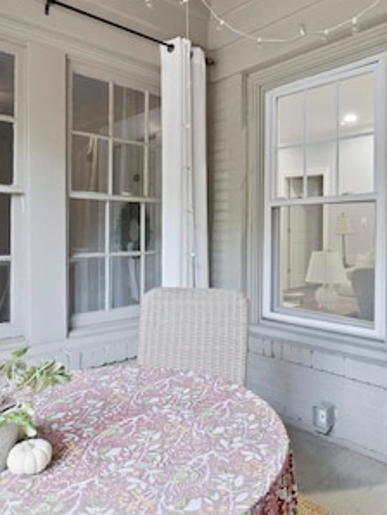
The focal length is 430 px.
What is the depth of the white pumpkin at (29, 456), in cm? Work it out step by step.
Endpoints: (7, 456), (52, 456)
Physical span ≈ 10.0 cm
Span in pixels = 52 − 7 = 45 px
Distance = focal length × physical span / span in pixels = 430 × 10.0 / 45 = 95.6 cm
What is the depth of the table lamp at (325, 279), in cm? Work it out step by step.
Endpoints: (312, 251), (334, 310)
Physical span ≈ 39.4 cm
Span in pixels = √((334 − 312)² + (310 − 251)²) = 63 px
Distance = focal length × physical span / span in pixels = 430 × 39.4 / 63 = 268.9 cm
